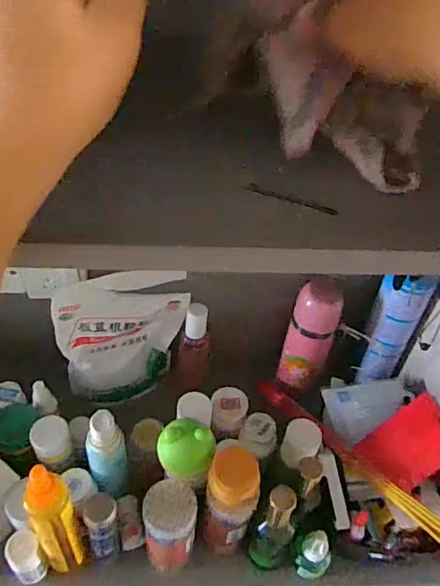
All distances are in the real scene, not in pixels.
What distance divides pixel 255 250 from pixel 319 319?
0.134m

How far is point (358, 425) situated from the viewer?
67.9 centimetres

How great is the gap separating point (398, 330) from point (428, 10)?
1.887 ft

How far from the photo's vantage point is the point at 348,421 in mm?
672

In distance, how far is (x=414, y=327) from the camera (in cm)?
72.9

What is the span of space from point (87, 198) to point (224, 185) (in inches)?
7.26

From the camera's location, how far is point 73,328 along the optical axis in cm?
67.8

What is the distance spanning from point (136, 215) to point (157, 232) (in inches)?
1.45

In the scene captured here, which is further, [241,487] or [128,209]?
[128,209]

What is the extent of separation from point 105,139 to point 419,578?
69.1cm

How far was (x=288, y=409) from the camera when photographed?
0.732m

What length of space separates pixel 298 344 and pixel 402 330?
0.149 m

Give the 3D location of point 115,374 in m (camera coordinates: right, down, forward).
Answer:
(-0.154, 0.121, 0.752)

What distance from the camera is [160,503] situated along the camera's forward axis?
0.562 m

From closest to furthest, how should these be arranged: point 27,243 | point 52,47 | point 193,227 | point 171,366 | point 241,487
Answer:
point 52,47 < point 241,487 < point 27,243 < point 193,227 < point 171,366

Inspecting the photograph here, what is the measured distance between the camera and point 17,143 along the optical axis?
182mm

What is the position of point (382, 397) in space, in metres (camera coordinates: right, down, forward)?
(0.226, 0.145, 0.714)

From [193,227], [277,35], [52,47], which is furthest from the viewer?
[193,227]

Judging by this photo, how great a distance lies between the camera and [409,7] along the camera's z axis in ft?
0.682

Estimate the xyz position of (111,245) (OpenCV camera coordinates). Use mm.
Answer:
(-150, -66, 691)

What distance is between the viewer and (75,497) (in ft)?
1.956

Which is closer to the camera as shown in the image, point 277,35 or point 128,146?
point 277,35

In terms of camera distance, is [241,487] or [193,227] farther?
[193,227]
